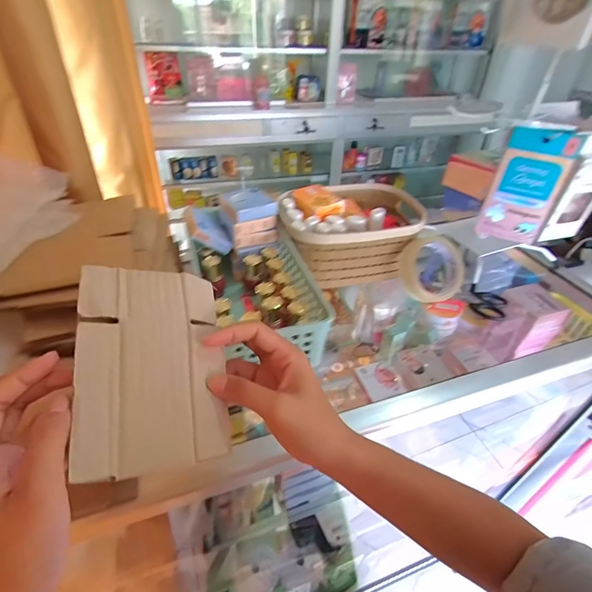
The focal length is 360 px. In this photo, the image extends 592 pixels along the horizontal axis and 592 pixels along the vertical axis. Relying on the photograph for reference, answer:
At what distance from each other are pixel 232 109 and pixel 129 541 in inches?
67.32

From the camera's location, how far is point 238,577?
1.078 m

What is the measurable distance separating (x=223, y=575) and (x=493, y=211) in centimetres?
122.2

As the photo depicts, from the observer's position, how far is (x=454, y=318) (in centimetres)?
72.9

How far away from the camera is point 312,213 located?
20.85 inches

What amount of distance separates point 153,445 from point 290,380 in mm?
101

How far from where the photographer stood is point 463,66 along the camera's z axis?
7.020 feet

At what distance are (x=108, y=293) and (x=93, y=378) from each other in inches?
2.45

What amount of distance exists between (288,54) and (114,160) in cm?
118.0

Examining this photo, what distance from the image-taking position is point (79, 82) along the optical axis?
823 mm

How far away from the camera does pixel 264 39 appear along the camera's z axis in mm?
1720

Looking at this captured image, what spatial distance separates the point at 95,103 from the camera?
2.825ft

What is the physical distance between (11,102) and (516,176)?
683 mm

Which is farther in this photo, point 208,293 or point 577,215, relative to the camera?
point 577,215

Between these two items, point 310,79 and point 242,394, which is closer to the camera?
point 242,394

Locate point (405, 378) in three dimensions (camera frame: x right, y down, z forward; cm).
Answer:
(20.5, 15.5, 66.7)

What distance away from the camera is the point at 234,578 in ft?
3.522

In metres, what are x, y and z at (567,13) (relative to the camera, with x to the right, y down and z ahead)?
(0.275, -0.285, 0.360)

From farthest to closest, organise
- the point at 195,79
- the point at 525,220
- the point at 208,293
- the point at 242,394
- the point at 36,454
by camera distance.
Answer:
the point at 195,79
the point at 525,220
the point at 208,293
the point at 242,394
the point at 36,454

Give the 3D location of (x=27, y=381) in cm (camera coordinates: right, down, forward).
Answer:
(-16.2, 5.2, 21.5)

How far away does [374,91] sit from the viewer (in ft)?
7.243

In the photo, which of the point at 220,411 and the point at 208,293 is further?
the point at 208,293

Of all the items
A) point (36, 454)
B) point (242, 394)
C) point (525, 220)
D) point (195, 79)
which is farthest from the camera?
point (195, 79)
